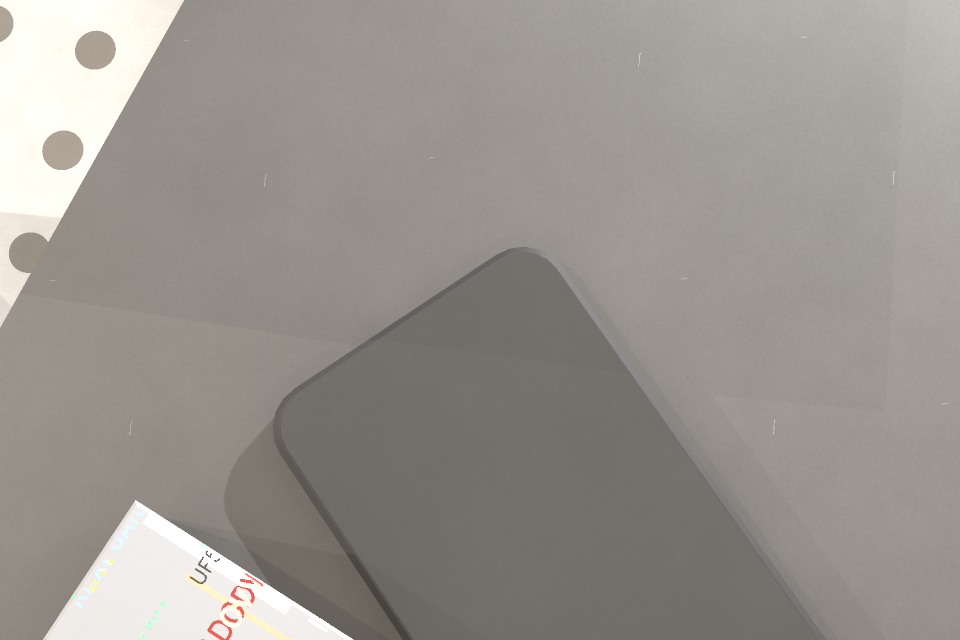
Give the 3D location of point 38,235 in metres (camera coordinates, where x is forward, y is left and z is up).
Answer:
(1.026, 0.219, 0.042)

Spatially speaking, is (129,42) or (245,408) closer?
(245,408)

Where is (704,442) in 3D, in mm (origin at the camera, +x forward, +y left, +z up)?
(468, -51, -28)

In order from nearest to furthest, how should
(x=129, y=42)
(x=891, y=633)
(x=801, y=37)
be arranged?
(x=891, y=633), (x=801, y=37), (x=129, y=42)

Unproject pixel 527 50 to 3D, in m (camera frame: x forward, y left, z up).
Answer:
(0.489, -0.011, 0.064)

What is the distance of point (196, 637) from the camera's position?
432 millimetres

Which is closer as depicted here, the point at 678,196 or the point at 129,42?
the point at 678,196

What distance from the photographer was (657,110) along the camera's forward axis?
0.485m

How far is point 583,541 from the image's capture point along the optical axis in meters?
0.456

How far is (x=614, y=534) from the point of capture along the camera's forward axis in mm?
456

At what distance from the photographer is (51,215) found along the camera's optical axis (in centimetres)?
102.9

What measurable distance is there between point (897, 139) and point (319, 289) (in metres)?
0.139

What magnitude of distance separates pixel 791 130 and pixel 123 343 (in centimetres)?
16.3

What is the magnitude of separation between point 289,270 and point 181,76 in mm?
54

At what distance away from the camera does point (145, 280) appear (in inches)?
18.87

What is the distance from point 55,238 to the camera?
48.2 centimetres

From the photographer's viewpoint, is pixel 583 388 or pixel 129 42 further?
pixel 129 42

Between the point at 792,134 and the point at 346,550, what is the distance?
0.142 metres

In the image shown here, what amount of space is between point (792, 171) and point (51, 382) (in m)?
0.178

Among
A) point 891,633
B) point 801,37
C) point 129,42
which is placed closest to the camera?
point 891,633

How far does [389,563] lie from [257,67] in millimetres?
123

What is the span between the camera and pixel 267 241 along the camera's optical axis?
0.481 meters

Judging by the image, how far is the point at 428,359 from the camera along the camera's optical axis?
0.465 metres
